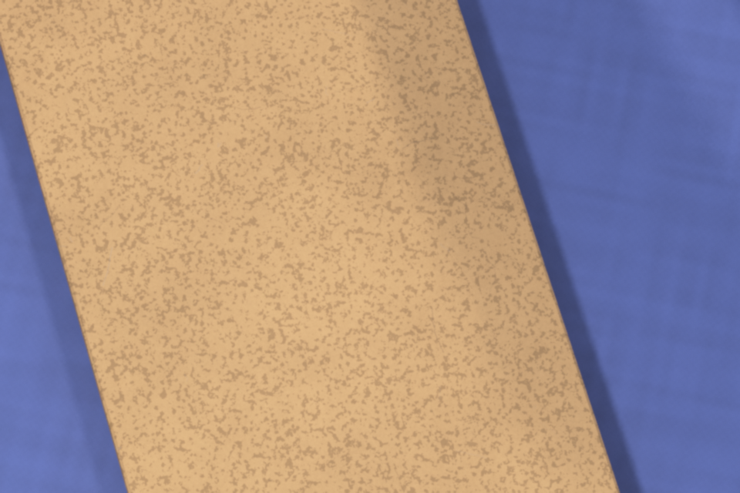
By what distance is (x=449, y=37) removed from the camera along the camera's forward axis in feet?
2.701

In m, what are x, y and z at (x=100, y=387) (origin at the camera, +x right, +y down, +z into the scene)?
(-0.074, 0.039, 0.791)

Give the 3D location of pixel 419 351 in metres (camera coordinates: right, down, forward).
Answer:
(0.014, 0.029, 0.797)

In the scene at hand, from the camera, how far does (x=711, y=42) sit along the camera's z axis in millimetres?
851

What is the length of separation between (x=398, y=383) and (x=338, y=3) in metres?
0.113

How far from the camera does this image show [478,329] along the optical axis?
0.800 meters

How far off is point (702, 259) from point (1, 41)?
0.694ft

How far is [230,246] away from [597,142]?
116 mm

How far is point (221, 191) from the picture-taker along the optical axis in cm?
80.8

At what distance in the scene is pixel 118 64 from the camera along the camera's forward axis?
817 millimetres

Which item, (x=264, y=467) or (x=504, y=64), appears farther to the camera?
(x=504, y=64)

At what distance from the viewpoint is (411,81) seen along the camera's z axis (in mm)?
819

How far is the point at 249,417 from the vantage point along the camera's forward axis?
2.592ft

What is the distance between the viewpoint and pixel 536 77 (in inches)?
33.28

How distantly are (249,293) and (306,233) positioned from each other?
0.024m

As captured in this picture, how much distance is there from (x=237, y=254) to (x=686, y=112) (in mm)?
143

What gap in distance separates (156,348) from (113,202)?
44 millimetres

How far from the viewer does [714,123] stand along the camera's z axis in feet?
2.768

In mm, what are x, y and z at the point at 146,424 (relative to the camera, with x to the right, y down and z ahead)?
(-61, 49, 788)

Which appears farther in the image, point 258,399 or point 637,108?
point 637,108
